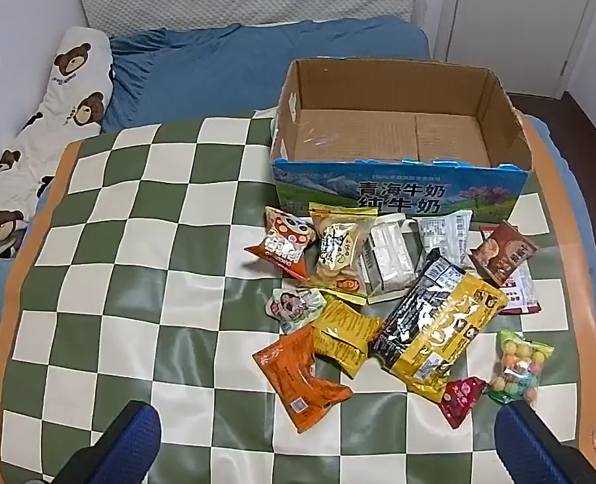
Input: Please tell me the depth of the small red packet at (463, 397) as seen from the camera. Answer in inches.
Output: Its depth is about 16.4 inches.
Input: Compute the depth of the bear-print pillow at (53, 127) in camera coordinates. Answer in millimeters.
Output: Looks like 1217 millimeters.
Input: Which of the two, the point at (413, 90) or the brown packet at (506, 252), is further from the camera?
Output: It would be the point at (413, 90).
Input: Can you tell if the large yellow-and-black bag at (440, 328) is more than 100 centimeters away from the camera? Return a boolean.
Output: false
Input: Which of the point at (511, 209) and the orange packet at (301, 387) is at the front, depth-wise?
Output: The orange packet at (301, 387) sits closer.
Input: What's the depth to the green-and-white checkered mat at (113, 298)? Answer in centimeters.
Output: About 50.2 centimeters.
